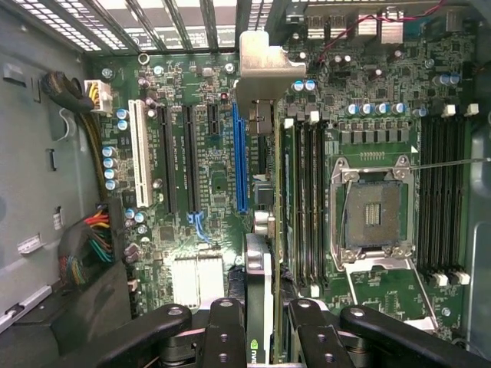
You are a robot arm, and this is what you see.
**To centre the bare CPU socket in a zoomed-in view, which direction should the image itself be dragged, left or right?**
Left

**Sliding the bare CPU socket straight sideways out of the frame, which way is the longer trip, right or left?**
Left

